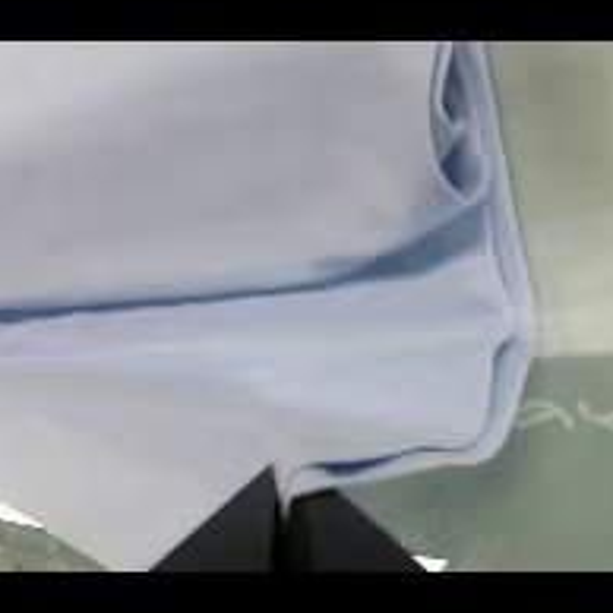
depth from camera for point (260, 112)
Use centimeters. Approximately 23.4 centimeters.
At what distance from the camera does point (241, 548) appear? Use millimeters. Somewhere near 135 millimeters.
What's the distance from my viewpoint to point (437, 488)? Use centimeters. It's roughly 26.7 centimeters from the lens.
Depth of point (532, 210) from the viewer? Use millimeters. It's about 215 millimeters away.
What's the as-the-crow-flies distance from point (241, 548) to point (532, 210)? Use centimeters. I get 13.4 centimeters.
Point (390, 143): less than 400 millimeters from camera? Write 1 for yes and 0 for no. 1
